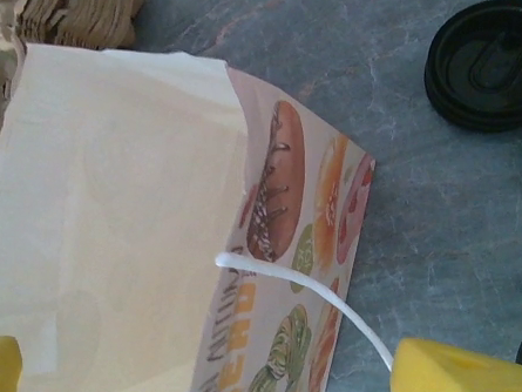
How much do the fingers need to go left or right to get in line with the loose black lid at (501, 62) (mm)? right 210 millimeters
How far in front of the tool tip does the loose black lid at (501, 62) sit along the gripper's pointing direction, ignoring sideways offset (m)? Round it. 0.26 meters
